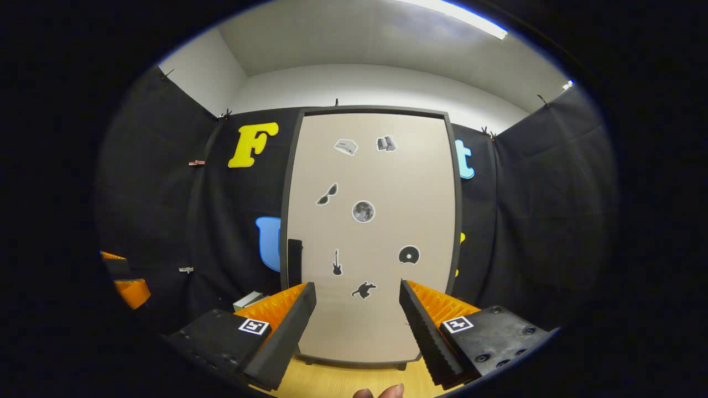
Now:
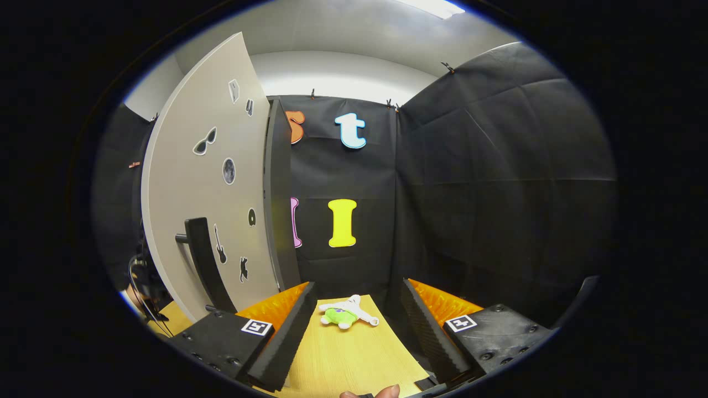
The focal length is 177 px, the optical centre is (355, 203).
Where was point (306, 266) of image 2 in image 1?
hidden
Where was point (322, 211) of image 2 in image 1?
hidden
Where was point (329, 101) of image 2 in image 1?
hidden
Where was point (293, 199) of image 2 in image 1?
hidden
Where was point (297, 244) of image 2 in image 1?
hidden
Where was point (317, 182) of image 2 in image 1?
hidden
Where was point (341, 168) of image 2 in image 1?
hidden
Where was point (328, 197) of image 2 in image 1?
hidden
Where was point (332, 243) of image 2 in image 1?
hidden
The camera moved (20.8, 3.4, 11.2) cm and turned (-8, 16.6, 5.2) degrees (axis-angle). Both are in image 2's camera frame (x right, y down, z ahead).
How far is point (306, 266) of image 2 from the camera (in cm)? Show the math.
In image 1: hidden, so can't triangulate
Depth by eye ≈ 97.0 cm
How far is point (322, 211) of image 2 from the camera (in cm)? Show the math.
In image 1: hidden, so can't triangulate
Depth by eye ≈ 98.9 cm
